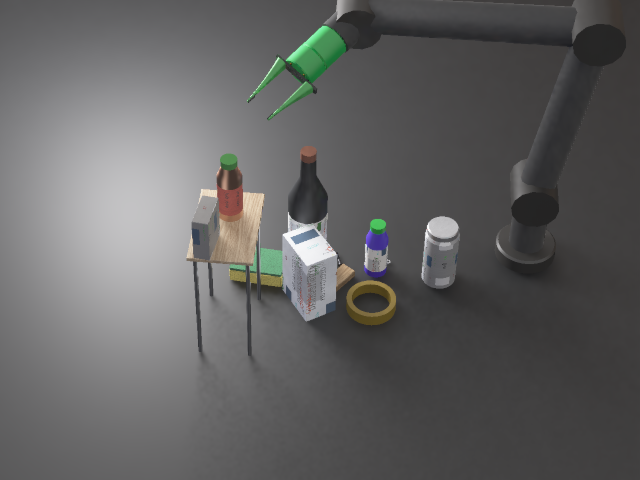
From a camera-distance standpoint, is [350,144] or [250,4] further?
[250,4]

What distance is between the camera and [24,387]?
2.684 meters

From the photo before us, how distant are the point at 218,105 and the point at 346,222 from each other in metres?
0.467

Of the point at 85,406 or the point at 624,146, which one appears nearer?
the point at 85,406

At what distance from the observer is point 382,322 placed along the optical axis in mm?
2811

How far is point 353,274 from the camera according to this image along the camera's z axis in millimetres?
2892

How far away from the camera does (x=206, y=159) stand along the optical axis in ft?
10.311

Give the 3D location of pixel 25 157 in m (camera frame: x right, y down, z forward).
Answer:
(-0.631, -0.177, 3.137)

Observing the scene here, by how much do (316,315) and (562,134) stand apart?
57.9 cm

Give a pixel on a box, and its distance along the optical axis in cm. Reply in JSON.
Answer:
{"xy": [309, 272], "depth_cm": 272.0}

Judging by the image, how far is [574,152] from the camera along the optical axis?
3180 millimetres

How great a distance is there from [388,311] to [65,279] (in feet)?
2.099

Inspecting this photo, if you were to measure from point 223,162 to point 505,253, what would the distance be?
0.666 metres

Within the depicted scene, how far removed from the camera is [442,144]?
3191mm

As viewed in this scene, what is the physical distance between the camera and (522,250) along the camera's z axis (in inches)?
114.27

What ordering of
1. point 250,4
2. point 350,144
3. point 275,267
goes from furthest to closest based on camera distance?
point 250,4
point 350,144
point 275,267

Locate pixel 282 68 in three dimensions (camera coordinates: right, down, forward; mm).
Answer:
(-71, -324, 2769)

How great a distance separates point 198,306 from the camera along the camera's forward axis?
8.744ft
